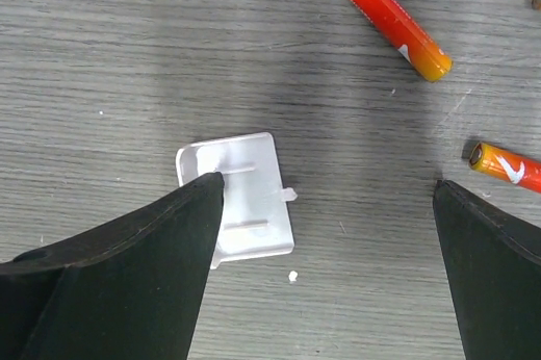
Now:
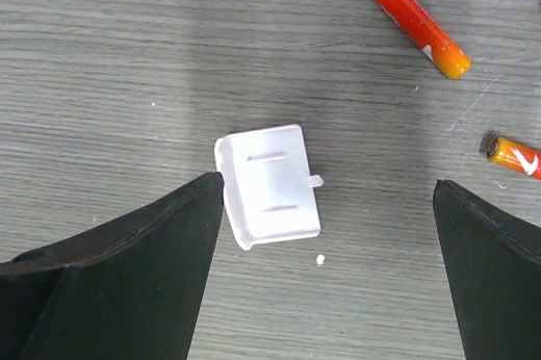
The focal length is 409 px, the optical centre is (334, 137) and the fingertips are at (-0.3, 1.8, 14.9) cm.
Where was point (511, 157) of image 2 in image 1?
[495, 165]
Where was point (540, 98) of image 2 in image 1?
[526, 100]
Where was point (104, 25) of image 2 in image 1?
[39, 24]
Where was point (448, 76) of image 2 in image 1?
[427, 78]
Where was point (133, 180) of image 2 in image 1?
[83, 196]
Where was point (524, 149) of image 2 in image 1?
[509, 156]
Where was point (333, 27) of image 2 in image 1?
[299, 25]
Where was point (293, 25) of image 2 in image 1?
[255, 23]
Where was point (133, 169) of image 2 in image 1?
[82, 184]
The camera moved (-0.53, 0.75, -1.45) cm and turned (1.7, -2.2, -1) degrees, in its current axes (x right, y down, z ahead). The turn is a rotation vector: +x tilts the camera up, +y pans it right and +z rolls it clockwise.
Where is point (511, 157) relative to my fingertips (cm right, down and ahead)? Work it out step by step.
In image 1: (495, 165)
Lens distortion: small
Without the rotation = (495, 165) rotated by (-1.7, 2.2, 1) degrees = (513, 181)
Shift in y = 181 - 157 = 24 px
Pixels from centre = 181 - 137 = 44 px
Depth = (focal length · move down - pixels from centre · move ahead) / shift = (409 · 0.75 - 44 · (-1.45)) / 24 = (306.75 - (-63.8)) / 24 = 370.55 / 24 = 15.4 cm
Right of the camera = (x - centre x) · depth / focal length = (511 - 334) · 15.4 / 409 = 6.7 cm
Down from the camera = (y - centre y) · depth / focal length = (157 - 137) · 15.4 / 409 = 0.8 cm
Offset = (right, down, depth) - fingertips = (6.7, 0.8, 15.4) - (-0.3, 1.8, 14.9) = (7.0, -1.0, 0.5) cm
Between the fingers? no
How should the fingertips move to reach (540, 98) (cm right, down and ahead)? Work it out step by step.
In image 1: (526, 100)
Lens distortion: small
Without the rotation = (526, 100) rotated by (-1.7, 2.2, 1) degrees = (546, 115)
Shift in y = 115 - 98 = 17 px
Pixels from centre = 115 - 137 = -22 px
Depth = (focal length · move down - pixels from centre · move ahead) / shift = (409 · 0.75 - (-22) · (-1.45)) / 17 = (306.75 - 31.9) / 17 = 274.85 / 17 = 16.2 cm
Right of the camera = (x - centre x) · depth / focal length = (540 - 334) · 16.2 / 409 = 8.2 cm
Down from the camera = (y - centre y) · depth / focal length = (98 - 137) · 16.2 / 409 = -1.5 cm
Offset = (right, down, depth) - fingertips = (8.2, -1.5, 16.2) - (-0.3, 1.8, 14.9) = (8.5, -3.3, 1.3) cm
Between the fingers? no
